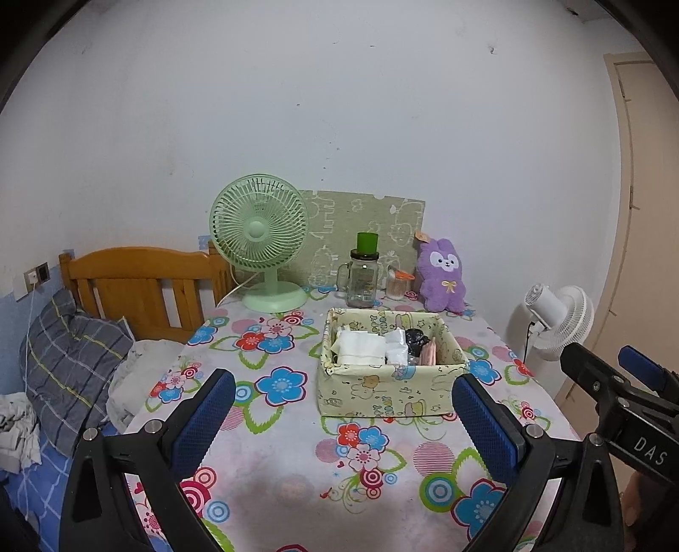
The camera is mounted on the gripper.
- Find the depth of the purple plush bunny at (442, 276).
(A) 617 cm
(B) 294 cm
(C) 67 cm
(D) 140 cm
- C
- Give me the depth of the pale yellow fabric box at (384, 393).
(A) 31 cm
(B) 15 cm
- A
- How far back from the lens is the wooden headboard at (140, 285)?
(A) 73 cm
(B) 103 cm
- A
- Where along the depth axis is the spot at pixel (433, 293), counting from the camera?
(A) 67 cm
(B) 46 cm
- A
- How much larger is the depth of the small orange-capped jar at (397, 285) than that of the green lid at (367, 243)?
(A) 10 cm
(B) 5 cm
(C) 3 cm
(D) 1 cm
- A
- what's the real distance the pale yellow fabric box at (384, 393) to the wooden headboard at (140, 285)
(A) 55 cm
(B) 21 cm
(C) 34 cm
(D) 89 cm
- D
